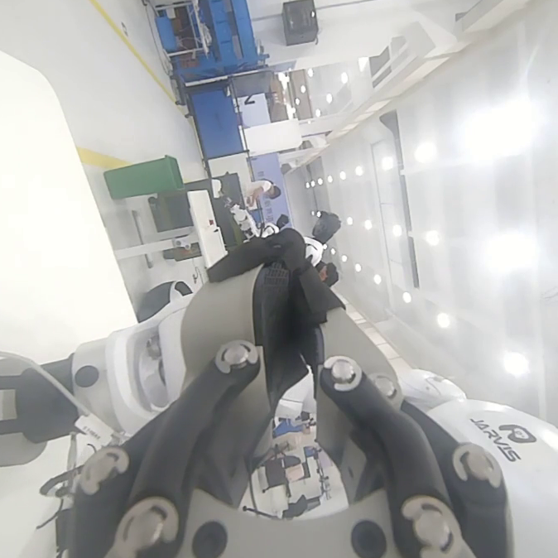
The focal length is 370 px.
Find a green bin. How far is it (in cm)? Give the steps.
Position in the image: (159, 175)
Edges: (108, 188), (178, 171)
Size in pixels = sqrt((178 - 108)**2 + (188 - 171)**2) = 72 px
Real size ~ 47.4 cm
Distance = focal length * real size / size in pixels = 370 * 47.4 / 72 = 243.6 cm
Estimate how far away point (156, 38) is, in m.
4.903
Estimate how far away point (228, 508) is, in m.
0.072
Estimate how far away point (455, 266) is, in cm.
534.0
